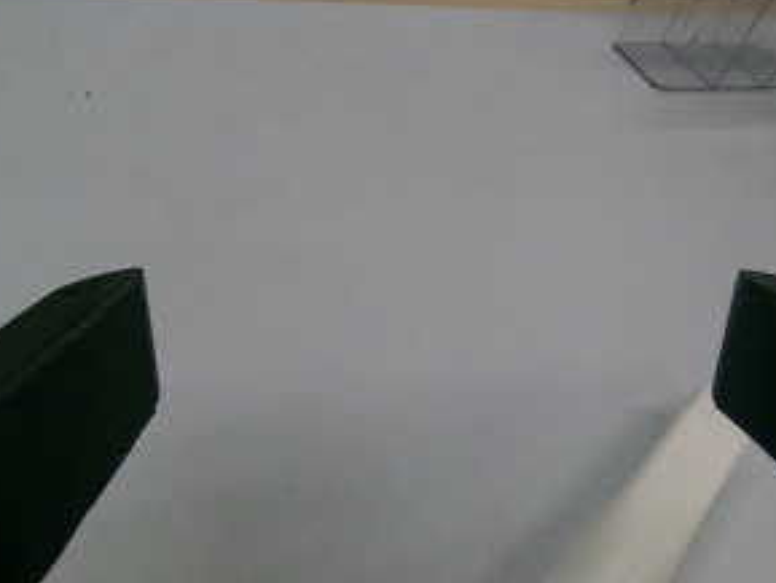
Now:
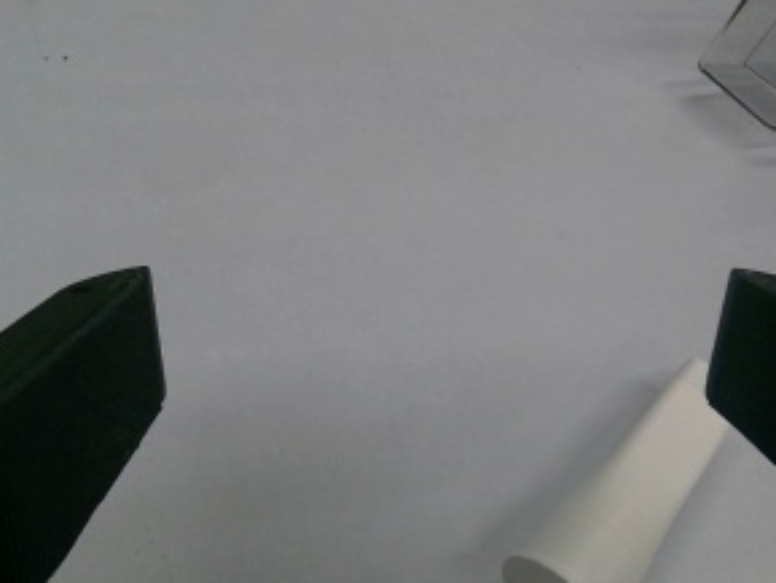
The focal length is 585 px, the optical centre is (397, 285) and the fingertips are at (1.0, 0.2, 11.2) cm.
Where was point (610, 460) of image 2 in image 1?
[624, 489]
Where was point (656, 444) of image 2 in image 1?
[668, 473]
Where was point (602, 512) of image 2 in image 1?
[617, 541]
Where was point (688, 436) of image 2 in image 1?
[700, 465]
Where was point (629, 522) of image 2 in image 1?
[644, 550]
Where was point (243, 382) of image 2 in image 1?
[262, 411]
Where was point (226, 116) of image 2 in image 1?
[239, 148]
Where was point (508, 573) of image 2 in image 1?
out of view
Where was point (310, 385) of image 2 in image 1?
[327, 413]
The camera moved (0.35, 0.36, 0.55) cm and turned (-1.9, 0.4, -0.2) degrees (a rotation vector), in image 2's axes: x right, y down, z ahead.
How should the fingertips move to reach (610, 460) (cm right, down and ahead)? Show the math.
Same point in image 1: (624, 489)
Lens distortion: small
Corrected for the turn = (624, 489) rotated by (1.9, -0.4, 0.2) degrees = (616, 468)
Disparity in y = 468 - 460 = 8 px, too small to triangulate
Estimated depth ≈ 15.4 cm
Right of the camera = (x - centre x) * depth / focal length = (610 - 397) * 15.4 / 585 = 5.6 cm
Down from the camera = (y - centre y) * depth / focal length = (460 - 285) * 15.4 / 585 = 4.6 cm
From the fingertips = (right, down, depth) - fingertips = (5.6, 4.6, 15.4) - (1.0, 0.2, 11.2) = (4.6, 4.4, 4.2) cm
Between the fingers? no
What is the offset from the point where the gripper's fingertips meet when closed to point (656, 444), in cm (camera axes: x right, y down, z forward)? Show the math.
Same point in image 1: (668, 473)
Lens distortion: small
Corrected for the turn = (668, 473) rotated by (1.9, -0.4, 0.2) degrees = (660, 452)
Disparity in y = 452 - 444 = 8 px, too small to triangulate
Estimated depth ≈ 15.7 cm
Right of the camera = (x - centre x) * depth / focal length = (656 - 397) * 15.7 / 585 = 7.0 cm
Down from the camera = (y - centre y) * depth / focal length = (444 - 285) * 15.7 / 585 = 4.3 cm
From the fingertips = (right, down, depth) - fingertips = (7.0, 4.3, 15.7) - (1.0, 0.2, 11.2) = (6.0, 4.1, 4.5) cm
Between the fingers? no
